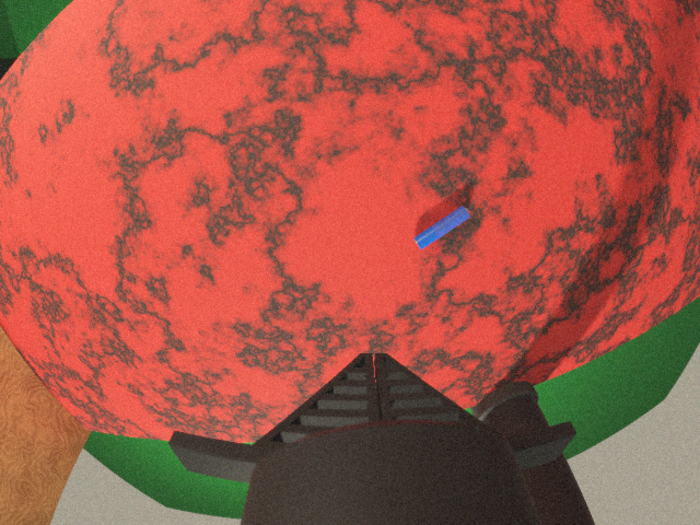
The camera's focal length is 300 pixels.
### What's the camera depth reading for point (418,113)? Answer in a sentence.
The camera is 18.0 cm from point (418,113).

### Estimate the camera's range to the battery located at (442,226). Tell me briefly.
20.9 cm, roughly.

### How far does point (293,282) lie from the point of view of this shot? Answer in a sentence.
I'd estimate 23.6 cm.

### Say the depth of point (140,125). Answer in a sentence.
It's about 17.0 cm away.

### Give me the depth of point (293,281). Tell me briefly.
Roughly 23.6 cm.

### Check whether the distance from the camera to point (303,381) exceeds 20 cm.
yes

